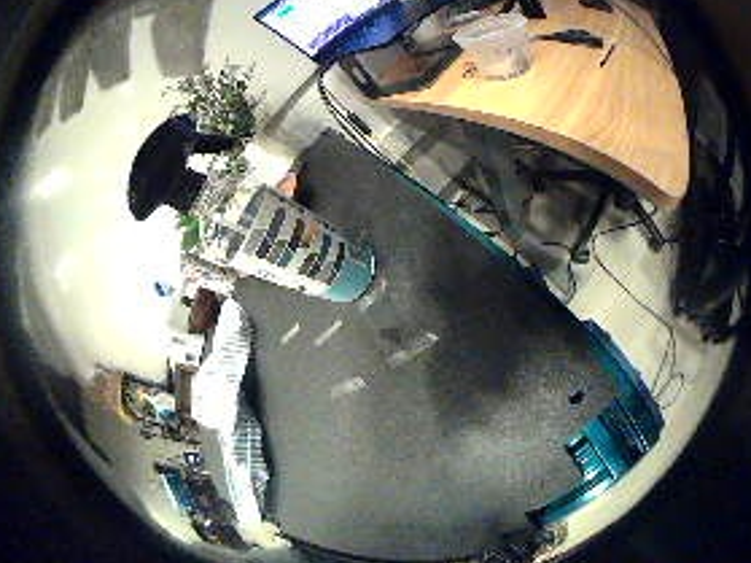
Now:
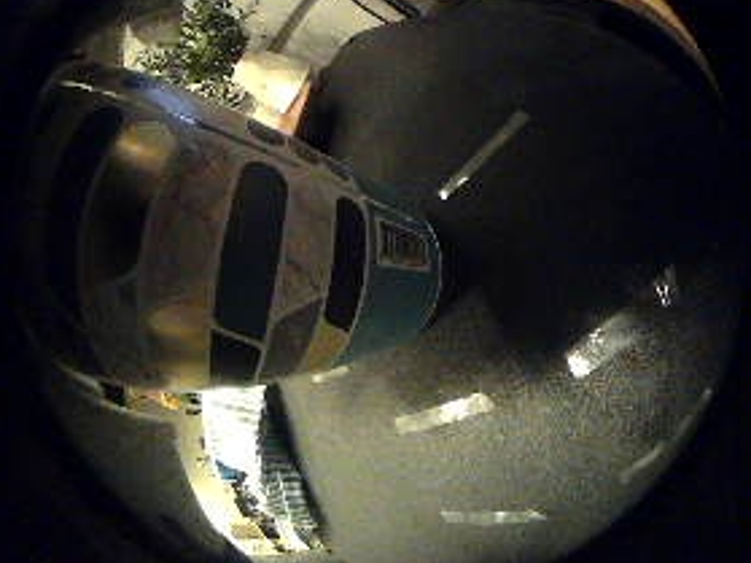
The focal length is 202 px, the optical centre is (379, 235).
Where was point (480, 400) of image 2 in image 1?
[339, 320]
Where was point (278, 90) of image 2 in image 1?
[273, 168]
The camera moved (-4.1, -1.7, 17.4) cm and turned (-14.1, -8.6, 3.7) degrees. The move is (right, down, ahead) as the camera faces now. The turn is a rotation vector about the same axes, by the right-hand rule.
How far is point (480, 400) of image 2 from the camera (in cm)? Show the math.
Match in image 1: (339, 320)
Lens distortion: too large to triangulate
Depth by eye ≈ 5.2 cm
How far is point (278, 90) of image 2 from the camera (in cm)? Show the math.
Match in image 1: (273, 168)
Lens distortion: too large to triangulate
Depth by eye ≈ 28.6 cm
